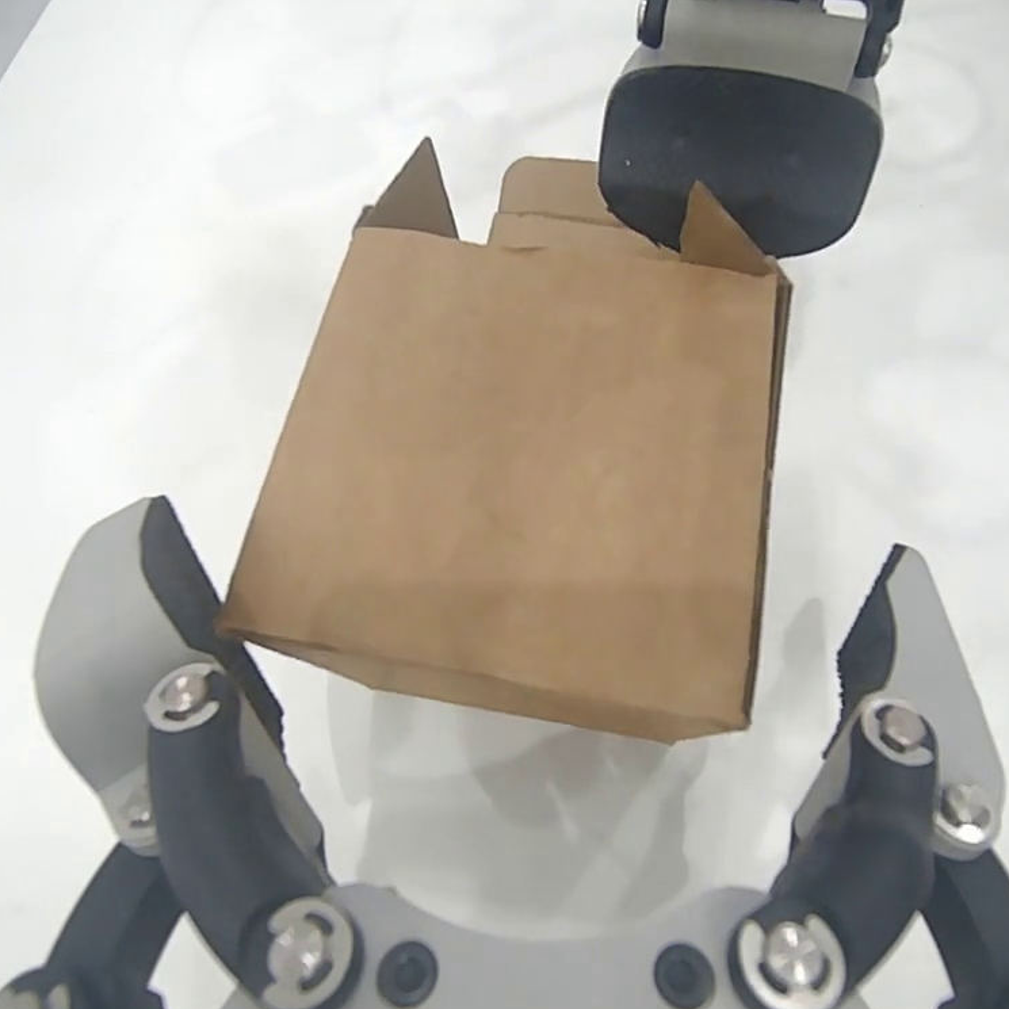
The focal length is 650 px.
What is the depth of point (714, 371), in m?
0.106
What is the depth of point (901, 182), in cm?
22.9
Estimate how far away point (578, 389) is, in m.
0.102
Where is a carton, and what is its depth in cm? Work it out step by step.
Location: (516, 490)
Edges: (299, 391), (770, 480)
Apparent span = √((770 - 299)² + (480 - 391)²) = 479 px
Actual span ≈ 7.8 cm
Distance = focal length · actual span / apparent span = 650 · 7.8 / 479 = 10.6 cm
